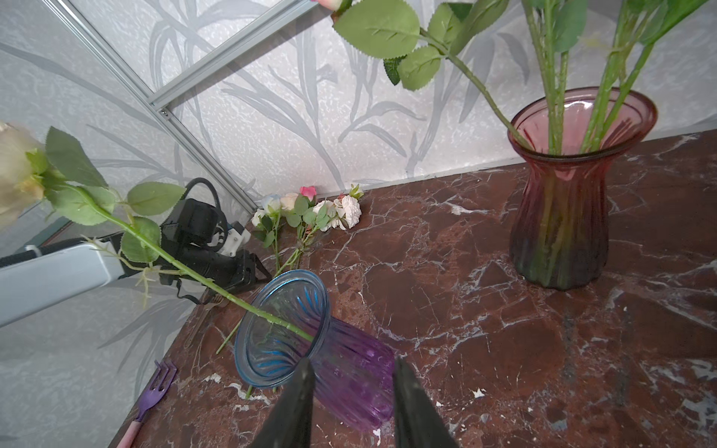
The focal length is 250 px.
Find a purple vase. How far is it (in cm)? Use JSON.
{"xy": [558, 235], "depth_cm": 28.7}
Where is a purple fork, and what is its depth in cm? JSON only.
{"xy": [155, 391], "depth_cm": 55.9}
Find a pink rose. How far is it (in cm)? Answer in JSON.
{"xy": [307, 190], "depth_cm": 72.3}
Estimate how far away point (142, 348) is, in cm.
64.8
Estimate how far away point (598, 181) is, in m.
0.235
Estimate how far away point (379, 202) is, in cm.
61.9
